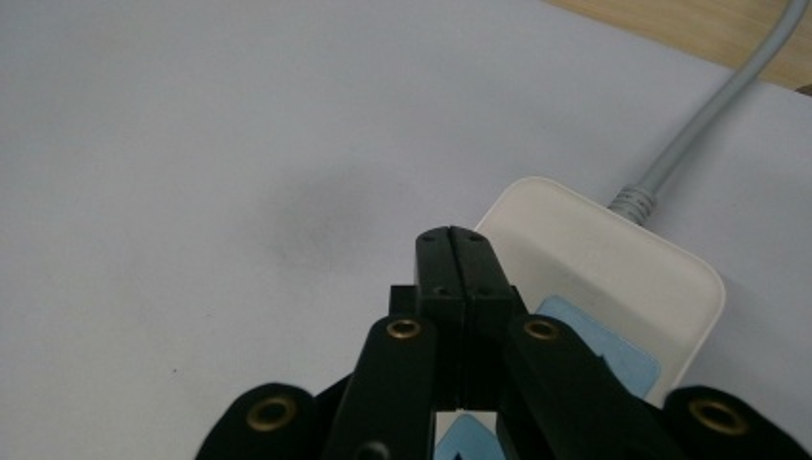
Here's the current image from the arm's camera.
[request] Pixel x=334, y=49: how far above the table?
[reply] Approximately 0.000 m
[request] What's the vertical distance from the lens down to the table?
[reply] Approximately 0.155 m
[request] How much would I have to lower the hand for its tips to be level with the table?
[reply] Approximately 0.051 m
